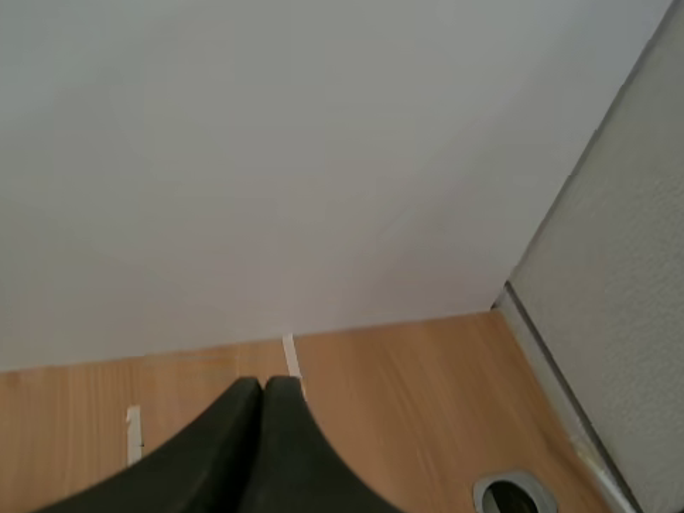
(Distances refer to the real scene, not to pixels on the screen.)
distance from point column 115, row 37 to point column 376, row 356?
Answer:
41.7 cm
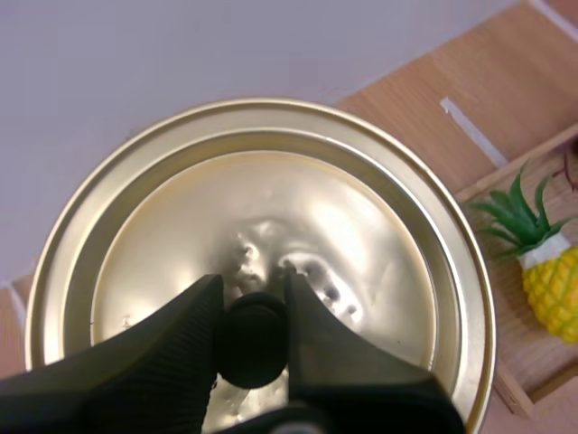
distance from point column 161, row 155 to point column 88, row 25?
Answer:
39.4 cm
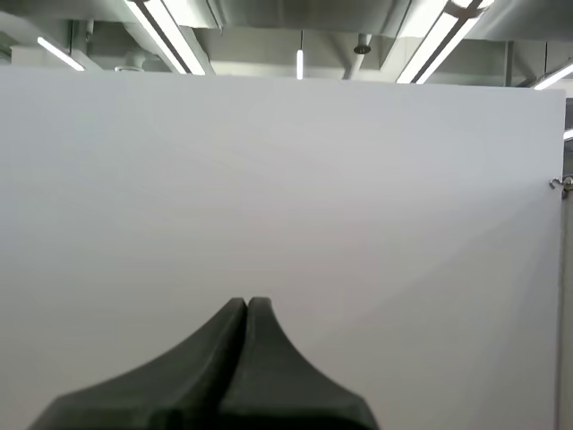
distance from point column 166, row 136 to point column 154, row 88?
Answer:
8.6 cm
